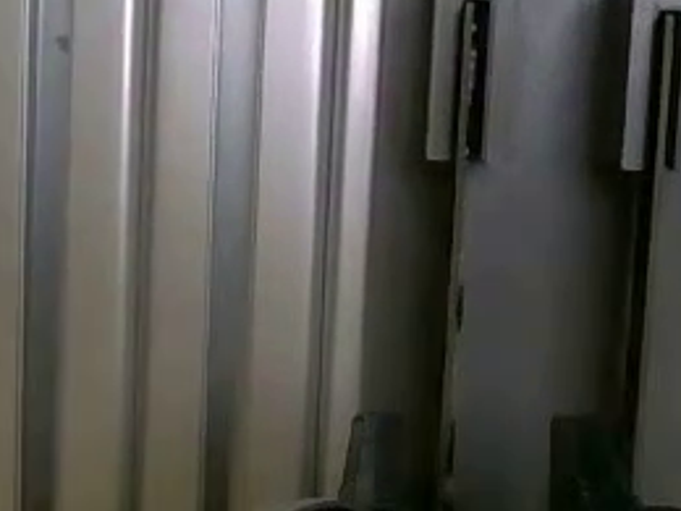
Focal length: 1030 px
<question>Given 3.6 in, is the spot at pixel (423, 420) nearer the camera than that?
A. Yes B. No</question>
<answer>B</answer>
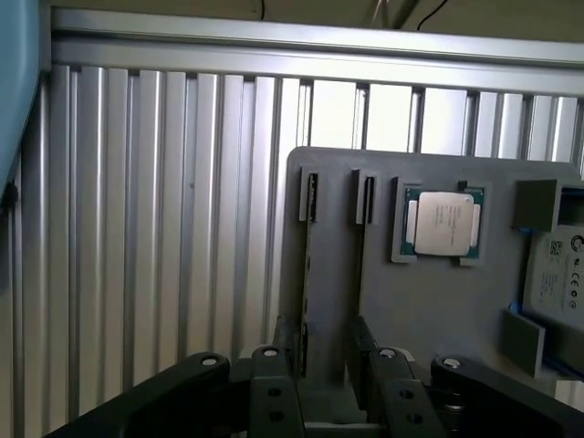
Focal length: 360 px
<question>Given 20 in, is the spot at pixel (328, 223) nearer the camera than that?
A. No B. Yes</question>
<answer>B</answer>
